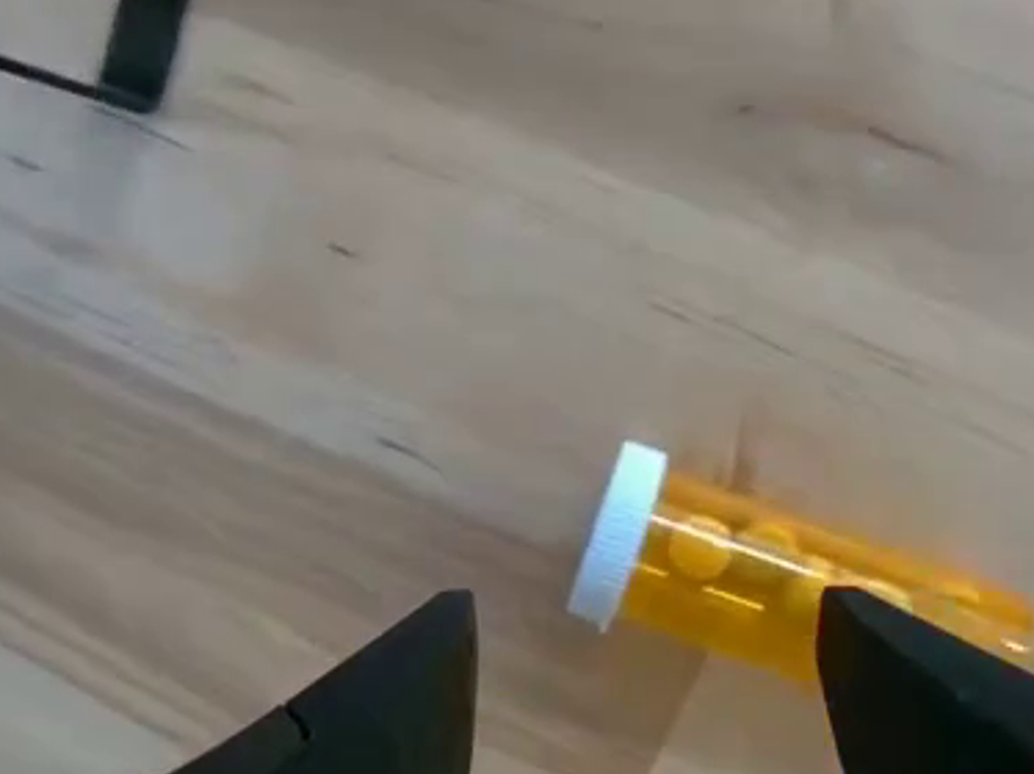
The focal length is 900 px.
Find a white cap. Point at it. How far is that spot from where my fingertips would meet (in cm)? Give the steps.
Where the fingertips would meet: at (664, 623), depth ≈ 10.9 cm
White cap: at (623, 534), depth ≈ 12.3 cm
Forward = object depth - fingertip depth = 12.3 - 10.9 = 1.4 cm
Right of the fingertips ≈ -0.4 cm
Down from the fingertips ≈ -1.0 cm
Total distance = √(forward² + right² + down²) = √(1.4² + (-0.4)² + (-1.0)²) = 1.8 cm
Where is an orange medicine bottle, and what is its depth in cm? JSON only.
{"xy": [736, 573], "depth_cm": 13.7}
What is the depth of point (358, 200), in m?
0.146
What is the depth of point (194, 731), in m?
0.166
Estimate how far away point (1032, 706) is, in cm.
7.4
